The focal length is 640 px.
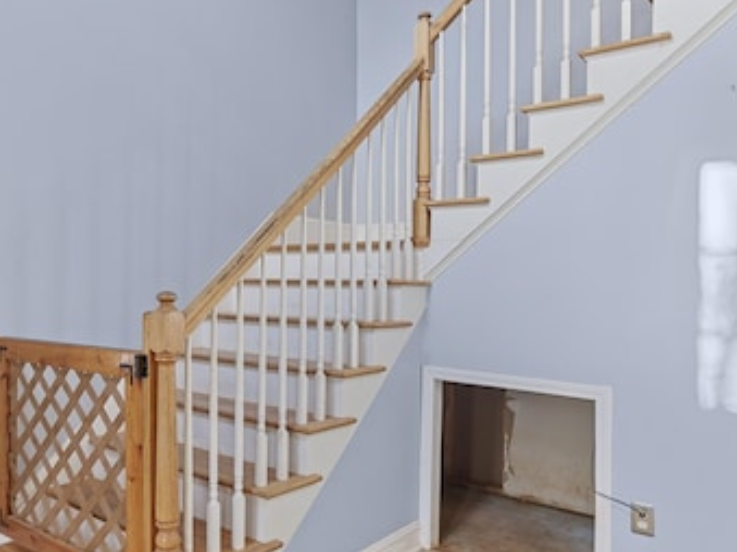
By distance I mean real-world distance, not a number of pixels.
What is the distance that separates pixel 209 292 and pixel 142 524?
2.43 feet

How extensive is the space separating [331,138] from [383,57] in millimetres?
670

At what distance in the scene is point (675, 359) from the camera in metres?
2.61

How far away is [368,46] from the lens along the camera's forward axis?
4.56 meters

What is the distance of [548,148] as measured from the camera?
282 centimetres

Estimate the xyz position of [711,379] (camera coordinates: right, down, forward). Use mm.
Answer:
(1195, 374, 2542)

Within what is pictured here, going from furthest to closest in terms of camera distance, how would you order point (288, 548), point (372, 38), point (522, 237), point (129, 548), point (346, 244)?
point (372, 38) → point (346, 244) → point (522, 237) → point (288, 548) → point (129, 548)

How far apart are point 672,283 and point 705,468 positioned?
673 millimetres

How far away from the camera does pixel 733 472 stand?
250 centimetres

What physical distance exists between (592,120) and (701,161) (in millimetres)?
407

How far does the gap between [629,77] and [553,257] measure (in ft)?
2.41

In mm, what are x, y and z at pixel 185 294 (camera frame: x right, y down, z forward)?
(-959, 98, 3225)

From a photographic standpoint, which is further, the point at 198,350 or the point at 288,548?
the point at 198,350

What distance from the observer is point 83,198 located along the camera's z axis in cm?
269

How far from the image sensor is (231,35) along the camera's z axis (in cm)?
355

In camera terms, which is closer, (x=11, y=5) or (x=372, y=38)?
(x=11, y=5)

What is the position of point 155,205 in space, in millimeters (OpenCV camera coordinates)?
(-1059, -348, 3041)

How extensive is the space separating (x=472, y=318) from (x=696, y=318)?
845 mm

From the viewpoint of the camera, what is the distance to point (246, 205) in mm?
3640

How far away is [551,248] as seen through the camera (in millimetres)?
2838

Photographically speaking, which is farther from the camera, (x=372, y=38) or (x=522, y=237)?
(x=372, y=38)

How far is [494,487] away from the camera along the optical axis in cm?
421

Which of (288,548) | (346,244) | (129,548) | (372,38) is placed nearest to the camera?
(129,548)
